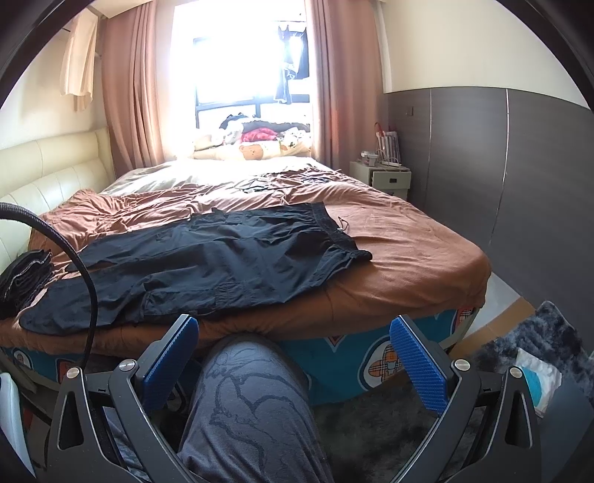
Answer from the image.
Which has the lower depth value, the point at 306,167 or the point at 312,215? The point at 312,215 is closest.
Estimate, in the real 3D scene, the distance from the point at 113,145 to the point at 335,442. Looks like 2.46 meters.
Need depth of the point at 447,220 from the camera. Around 1.47 meters.
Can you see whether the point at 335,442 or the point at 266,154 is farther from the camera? The point at 266,154.
